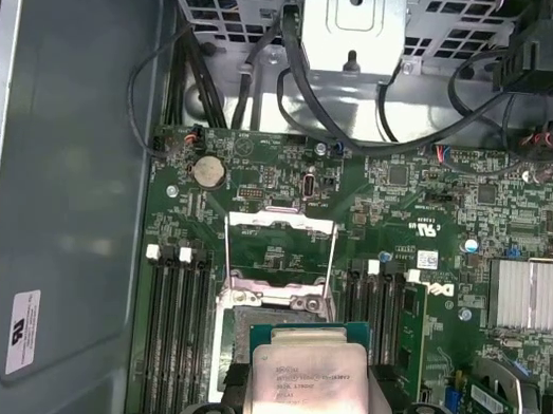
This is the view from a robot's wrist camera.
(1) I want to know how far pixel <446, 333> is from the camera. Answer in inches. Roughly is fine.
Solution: Along the camera's viewing axis, pixel <446, 333> is 10 inches out.
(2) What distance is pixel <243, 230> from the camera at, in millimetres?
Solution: From where the picture was taken, pixel <243, 230> is about 273 millimetres away.
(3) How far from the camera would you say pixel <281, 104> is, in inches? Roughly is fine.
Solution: Pixel <281, 104> appears at a camera distance of 11 inches.
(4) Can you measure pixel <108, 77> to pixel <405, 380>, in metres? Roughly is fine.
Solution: distance from pixel <108, 77> to pixel <405, 380> is roughly 0.23 metres
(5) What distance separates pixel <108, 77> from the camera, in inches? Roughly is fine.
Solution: The estimated depth of pixel <108, 77> from the camera is 8 inches.
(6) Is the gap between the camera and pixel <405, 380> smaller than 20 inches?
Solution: Yes
